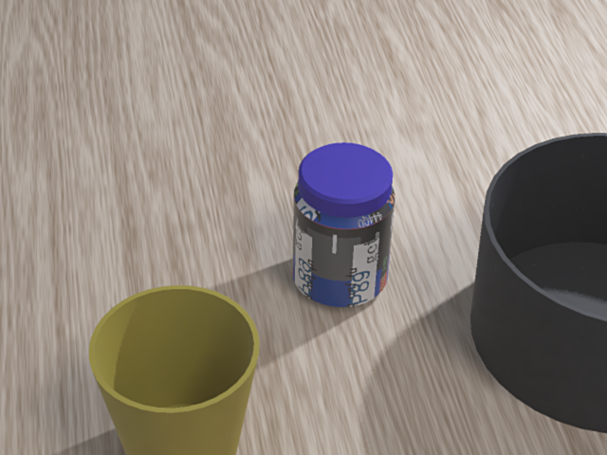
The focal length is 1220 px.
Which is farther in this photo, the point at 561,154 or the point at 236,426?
the point at 561,154

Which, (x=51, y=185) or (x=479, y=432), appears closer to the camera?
(x=479, y=432)

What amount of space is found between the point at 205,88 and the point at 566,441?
41.5 cm

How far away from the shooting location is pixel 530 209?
2.630ft

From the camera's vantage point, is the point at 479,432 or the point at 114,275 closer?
the point at 479,432

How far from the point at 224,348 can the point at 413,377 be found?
5.10 inches

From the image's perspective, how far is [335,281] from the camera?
2.517 ft

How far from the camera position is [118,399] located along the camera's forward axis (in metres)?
0.619

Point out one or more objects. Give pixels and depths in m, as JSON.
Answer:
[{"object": "jar", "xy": [342, 224], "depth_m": 0.737}]

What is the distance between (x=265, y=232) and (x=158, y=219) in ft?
0.248

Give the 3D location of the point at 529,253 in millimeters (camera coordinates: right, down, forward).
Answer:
(154, 18, 826)

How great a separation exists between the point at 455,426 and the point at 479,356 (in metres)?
0.058

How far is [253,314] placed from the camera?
0.785m

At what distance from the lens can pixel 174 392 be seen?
71.9 cm

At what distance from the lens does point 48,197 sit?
865 millimetres

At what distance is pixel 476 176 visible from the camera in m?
0.891

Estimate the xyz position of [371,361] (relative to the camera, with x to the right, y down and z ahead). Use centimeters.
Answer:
(4.2, 8.4, 75.7)

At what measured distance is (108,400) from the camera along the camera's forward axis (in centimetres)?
63.2
